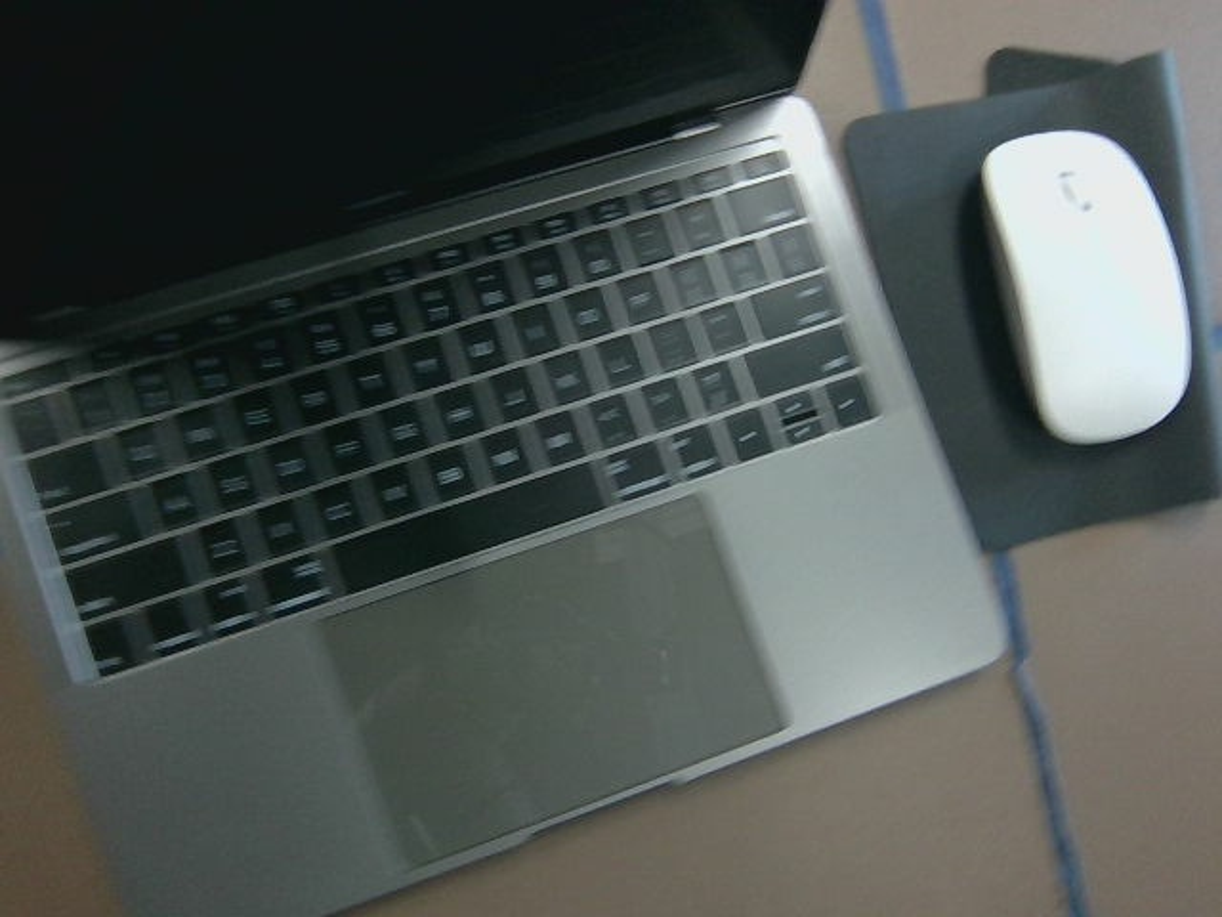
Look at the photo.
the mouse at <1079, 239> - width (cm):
6
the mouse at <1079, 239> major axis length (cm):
12
